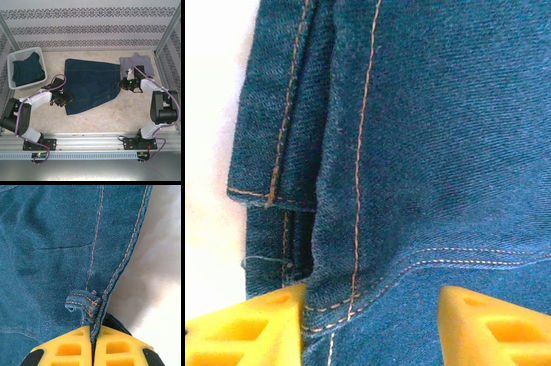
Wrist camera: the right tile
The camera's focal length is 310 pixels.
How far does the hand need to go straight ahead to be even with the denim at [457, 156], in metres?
Roughly 0.025 m

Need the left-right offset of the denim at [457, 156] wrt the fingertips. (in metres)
0.026 m to the right

